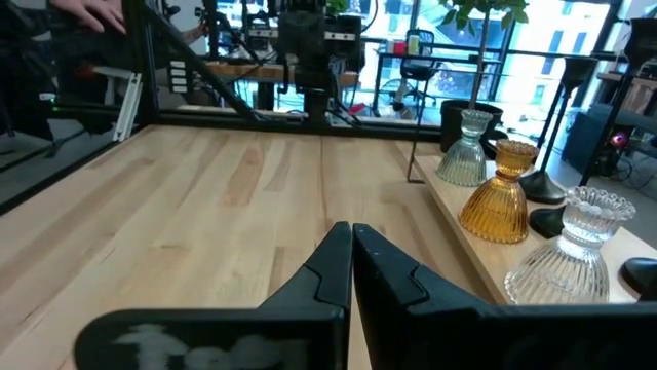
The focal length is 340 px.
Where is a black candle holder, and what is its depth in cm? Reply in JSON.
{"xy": [544, 191], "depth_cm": 43.2}
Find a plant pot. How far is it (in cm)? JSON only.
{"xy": [453, 107], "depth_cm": 68.4}
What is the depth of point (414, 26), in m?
3.790
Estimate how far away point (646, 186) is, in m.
2.959
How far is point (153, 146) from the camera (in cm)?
62.3
